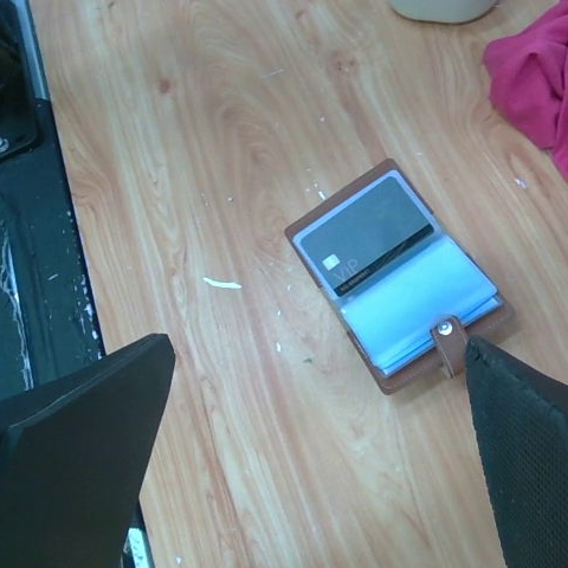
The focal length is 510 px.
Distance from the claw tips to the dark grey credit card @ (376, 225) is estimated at 23.9 centimeters.
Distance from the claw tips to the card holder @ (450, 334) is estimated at 19.9 centimeters.
